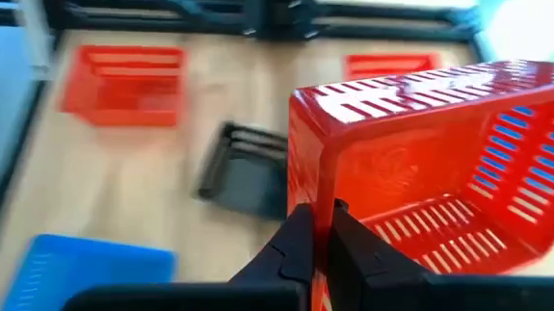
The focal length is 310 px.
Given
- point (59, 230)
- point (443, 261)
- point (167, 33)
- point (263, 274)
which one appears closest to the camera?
point (263, 274)

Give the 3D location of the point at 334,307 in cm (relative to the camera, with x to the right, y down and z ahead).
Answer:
(1.5, 4.0, 8.1)

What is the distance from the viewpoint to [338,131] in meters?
0.08

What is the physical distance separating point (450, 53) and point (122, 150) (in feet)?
1.93

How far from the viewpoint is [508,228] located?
18.2 cm

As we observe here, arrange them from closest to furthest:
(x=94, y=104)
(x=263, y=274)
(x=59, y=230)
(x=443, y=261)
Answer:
(x=263, y=274)
(x=443, y=261)
(x=59, y=230)
(x=94, y=104)

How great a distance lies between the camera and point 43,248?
13.47 inches

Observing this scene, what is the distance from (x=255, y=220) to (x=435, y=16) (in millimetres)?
529

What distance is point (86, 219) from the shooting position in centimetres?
40.6

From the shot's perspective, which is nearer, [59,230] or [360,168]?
[360,168]

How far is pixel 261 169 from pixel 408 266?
0.39 meters

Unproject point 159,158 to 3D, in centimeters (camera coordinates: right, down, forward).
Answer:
(-16.7, 0.4, 44.9)

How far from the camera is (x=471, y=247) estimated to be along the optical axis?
172 mm

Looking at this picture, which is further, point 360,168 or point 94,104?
point 94,104

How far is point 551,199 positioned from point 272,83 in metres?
0.41

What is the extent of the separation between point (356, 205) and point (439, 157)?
0.06 meters

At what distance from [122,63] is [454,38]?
59.4cm

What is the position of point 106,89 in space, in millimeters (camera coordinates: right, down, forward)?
(-266, -103, 493)

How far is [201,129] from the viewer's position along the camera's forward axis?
18.64 inches

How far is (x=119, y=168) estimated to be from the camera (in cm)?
43.9

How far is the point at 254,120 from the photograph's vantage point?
0.49 metres

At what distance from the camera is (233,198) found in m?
0.43

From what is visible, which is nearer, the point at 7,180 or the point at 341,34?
the point at 7,180
